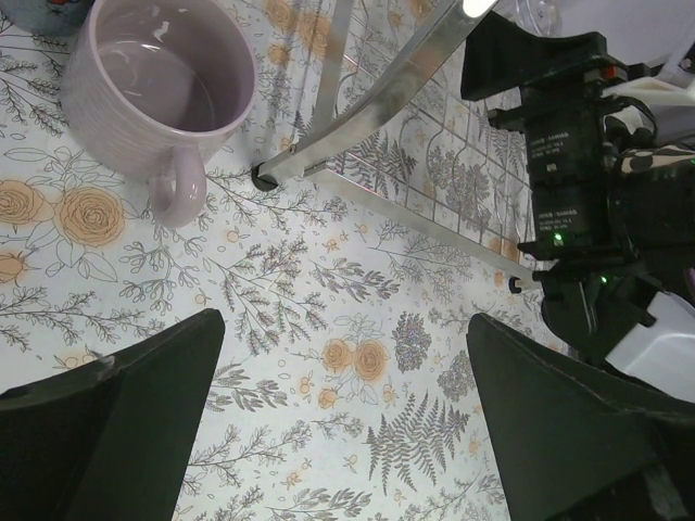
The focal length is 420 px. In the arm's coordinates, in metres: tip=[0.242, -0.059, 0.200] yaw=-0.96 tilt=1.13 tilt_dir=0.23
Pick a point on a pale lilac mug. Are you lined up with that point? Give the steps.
Pale lilac mug: pixel (158, 92)
Going straight down, the gripper lands at: (176, 318)
Offset right in the picture ≈ -0.023 m
Offset up in the picture ≈ 0.159 m
Picture right, in the arm's axes = (cos(yaw), sin(yaw)) = (cos(-0.96), sin(-0.96)) = (0.574, -0.819)
Picture up, in the arm's axes = (-sin(yaw), cos(yaw)) = (0.819, 0.574)
Move = offset right * picture right + offset up * picture up = -0.023 * (0.574, -0.819) + 0.159 * (0.819, 0.574) = (0.117, 0.110) m
New position = tip + move = (0.242, -0.059) + (0.117, 0.110) = (0.359, 0.051) m
Length of the move = sqrt(0.117^2 + 0.110^2) = 0.161 m
Lined up (within 0.02 m)? 0.161 >= 0.02, so no
